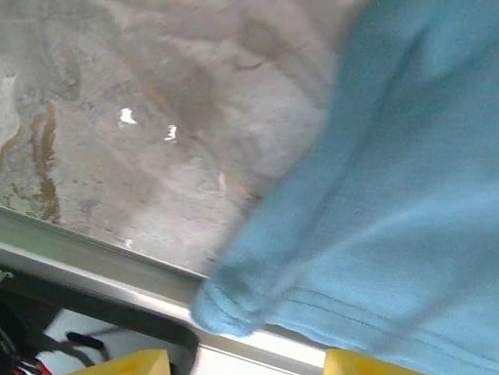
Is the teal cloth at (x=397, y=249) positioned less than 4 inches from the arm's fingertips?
yes
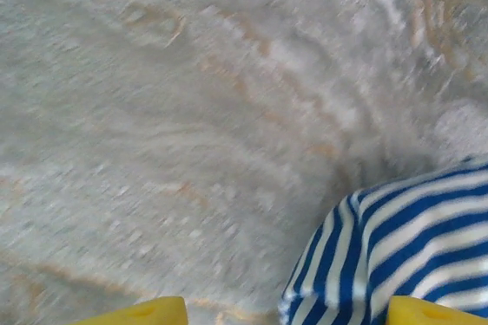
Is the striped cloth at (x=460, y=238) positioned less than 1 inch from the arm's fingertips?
no
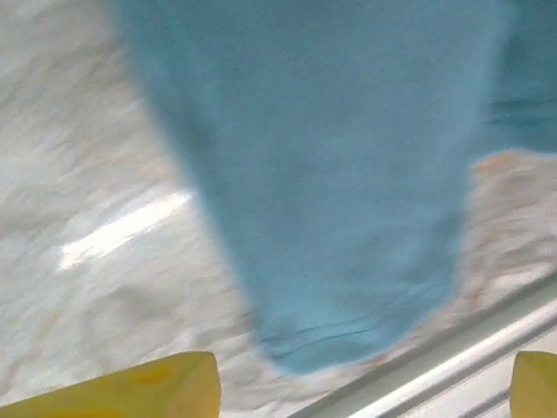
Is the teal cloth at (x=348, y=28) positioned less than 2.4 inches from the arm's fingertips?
no
